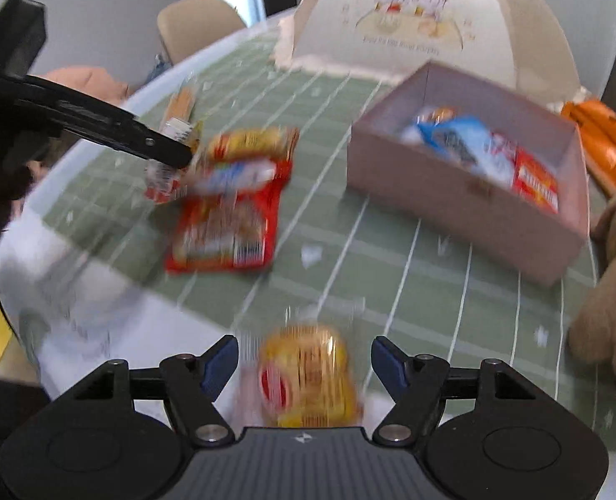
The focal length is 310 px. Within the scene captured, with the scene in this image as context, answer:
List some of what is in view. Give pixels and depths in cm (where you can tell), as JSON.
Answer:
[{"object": "pink box", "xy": [467, 204], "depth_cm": 20.2}, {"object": "red-and-yellow snack bag", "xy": [229, 212], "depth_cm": 24.6}, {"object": "dome food cover", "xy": [425, 29], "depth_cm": 34.9}, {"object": "brown teddy bear", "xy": [608, 300]}, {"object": "blurred yellow snack packet", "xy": [309, 379], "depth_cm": 14.7}, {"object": "orange carton", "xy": [596, 142]}]

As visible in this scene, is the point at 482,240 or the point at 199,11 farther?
the point at 199,11

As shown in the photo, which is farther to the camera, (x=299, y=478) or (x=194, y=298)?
(x=194, y=298)

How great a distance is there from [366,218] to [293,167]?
0.302 feet

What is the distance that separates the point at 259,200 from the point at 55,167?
1.337ft

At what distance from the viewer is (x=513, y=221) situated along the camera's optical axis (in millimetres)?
182

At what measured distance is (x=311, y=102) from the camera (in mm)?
365

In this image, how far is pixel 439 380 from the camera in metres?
0.074

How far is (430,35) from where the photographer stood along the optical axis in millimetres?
349

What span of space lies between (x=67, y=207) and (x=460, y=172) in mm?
420

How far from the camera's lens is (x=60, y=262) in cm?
25.0

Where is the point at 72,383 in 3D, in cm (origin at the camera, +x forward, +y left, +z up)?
(17.6, 18.8, -10.3)

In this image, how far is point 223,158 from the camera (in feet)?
0.944

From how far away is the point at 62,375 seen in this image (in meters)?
0.180

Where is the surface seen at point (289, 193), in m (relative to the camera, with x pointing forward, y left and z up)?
(0.270, 0.017, 0.050)

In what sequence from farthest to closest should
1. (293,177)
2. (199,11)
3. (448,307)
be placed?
(199,11) > (293,177) > (448,307)

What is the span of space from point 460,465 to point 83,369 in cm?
25.6

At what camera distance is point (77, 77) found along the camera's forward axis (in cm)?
52.4
